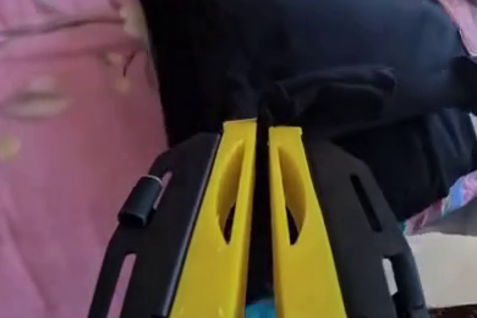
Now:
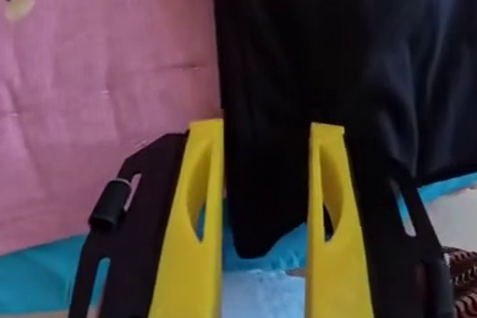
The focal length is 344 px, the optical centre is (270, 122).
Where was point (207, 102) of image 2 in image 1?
hidden
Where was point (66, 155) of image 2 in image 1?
[62, 273]
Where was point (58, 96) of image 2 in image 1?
[50, 225]
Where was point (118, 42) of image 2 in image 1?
[95, 180]
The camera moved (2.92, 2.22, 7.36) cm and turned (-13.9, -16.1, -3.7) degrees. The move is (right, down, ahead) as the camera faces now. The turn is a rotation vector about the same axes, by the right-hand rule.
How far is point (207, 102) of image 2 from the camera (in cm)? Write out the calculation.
In image 1: hidden, so can't triangulate
Depth by eye ≈ 18.9 cm
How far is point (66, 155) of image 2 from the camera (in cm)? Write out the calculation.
In image 1: (62, 273)
Lens distortion: too large to triangulate
Depth by eye ≈ 16.9 cm
